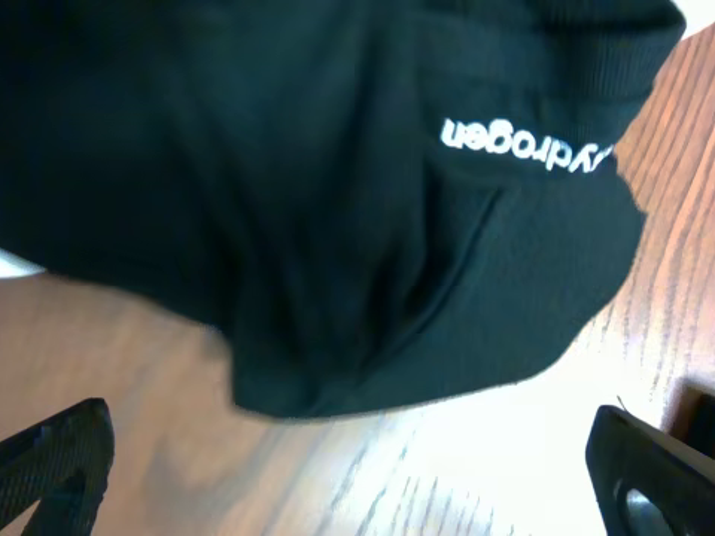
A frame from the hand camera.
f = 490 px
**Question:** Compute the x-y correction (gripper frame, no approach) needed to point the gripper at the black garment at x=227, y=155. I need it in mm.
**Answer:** You'd move 45 mm left and 35 mm up.

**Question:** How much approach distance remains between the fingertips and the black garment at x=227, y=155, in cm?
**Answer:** I'd say 10.3 cm.

